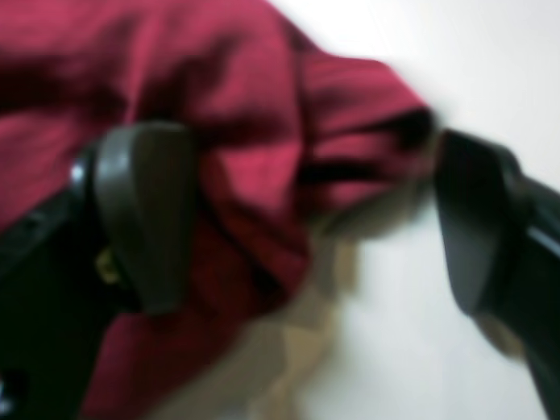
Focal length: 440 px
Euclidean distance the t-shirt at (41, 62) to the surface at (20, 100):
1.3 centimeters
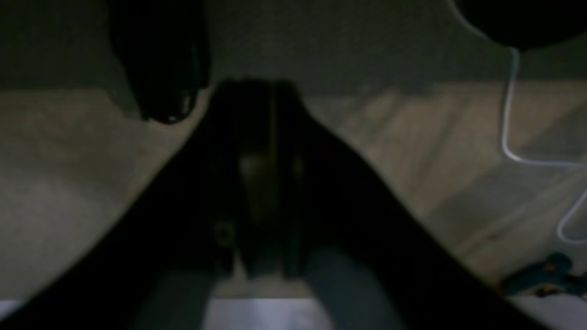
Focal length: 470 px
Euclidean distance the surface at (532, 222) to the surface at (532, 189):
8.3 centimeters
